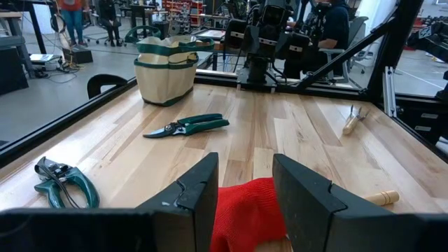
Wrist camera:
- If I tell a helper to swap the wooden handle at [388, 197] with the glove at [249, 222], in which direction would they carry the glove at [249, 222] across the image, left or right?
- Right.
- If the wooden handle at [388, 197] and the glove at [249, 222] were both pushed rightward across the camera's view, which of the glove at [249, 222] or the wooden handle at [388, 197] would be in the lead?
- The wooden handle.
